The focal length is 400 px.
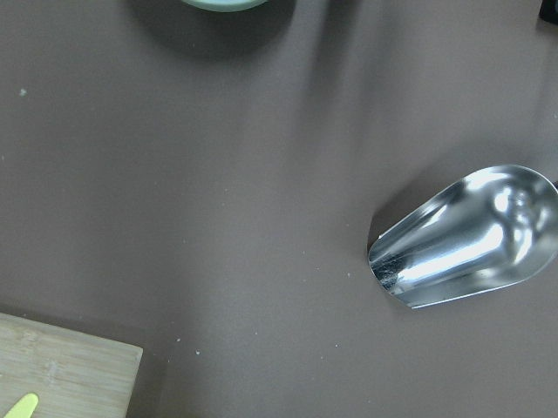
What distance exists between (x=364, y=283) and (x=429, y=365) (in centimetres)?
9.8

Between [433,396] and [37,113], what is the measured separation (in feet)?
1.34

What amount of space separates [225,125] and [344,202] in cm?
11.7

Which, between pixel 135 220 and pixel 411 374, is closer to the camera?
pixel 135 220

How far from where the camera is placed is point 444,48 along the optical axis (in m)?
0.33

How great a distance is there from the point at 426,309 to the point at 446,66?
0.21 metres

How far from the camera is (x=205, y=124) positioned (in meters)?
0.32

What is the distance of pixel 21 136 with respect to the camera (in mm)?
310

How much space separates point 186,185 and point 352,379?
0.725 feet

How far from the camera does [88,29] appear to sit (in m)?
0.31

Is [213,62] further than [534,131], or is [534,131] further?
[534,131]

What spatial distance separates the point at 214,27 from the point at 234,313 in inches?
9.11

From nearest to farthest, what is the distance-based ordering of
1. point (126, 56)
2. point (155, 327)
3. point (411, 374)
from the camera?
point (126, 56), point (155, 327), point (411, 374)

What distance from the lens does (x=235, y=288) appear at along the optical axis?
13.27 inches

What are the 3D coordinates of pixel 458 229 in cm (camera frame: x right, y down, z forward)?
(14.4, 1.8, 32.7)

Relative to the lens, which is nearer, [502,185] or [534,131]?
[502,185]

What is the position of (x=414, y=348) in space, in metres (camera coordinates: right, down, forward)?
(0.119, 0.125, 0.357)

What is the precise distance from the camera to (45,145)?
31.2cm

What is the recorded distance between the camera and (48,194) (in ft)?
1.04

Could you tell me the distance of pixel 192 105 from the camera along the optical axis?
1.046 feet

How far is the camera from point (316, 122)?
0.33 metres

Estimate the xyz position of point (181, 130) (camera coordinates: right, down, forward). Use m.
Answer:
(-0.078, -0.062, 0.320)

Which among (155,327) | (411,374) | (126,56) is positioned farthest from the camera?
(411,374)
